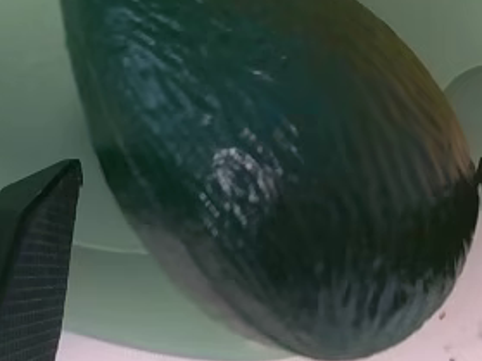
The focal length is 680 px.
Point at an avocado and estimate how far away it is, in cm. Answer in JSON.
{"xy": [261, 185], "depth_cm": 9.9}
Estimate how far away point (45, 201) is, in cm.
10.8
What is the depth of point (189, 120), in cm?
10.3
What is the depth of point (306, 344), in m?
0.110
